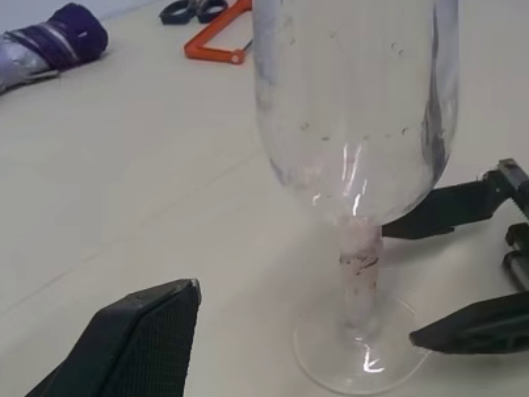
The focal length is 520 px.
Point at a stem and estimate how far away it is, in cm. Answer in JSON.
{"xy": [361, 242], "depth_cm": 20.9}
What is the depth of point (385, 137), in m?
0.166
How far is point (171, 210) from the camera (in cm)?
34.5
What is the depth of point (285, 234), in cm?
32.0
